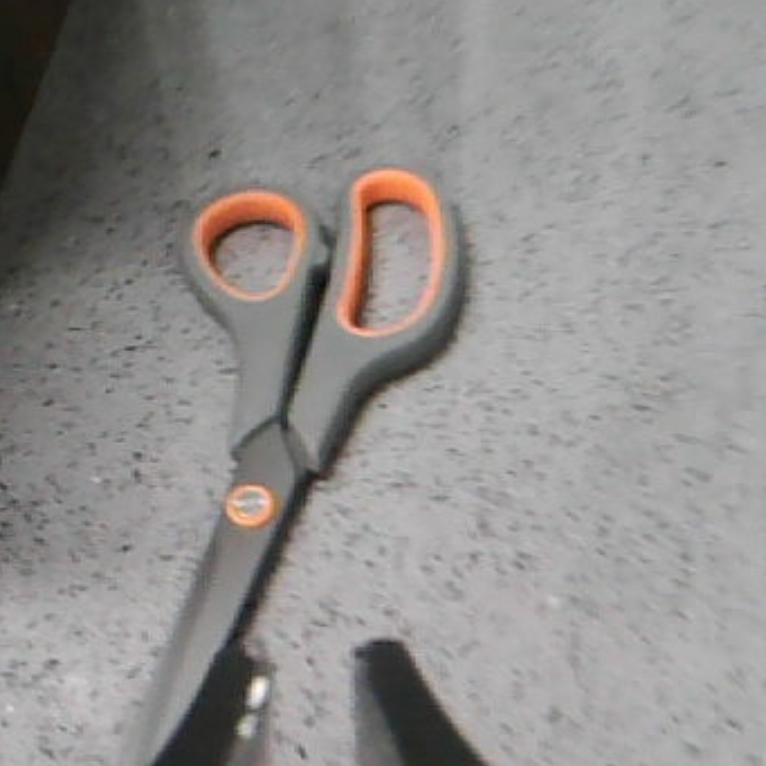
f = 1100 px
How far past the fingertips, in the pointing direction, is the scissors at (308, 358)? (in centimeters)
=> About 16.3 centimeters along the axis.
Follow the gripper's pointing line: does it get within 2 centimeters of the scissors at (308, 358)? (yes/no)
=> yes
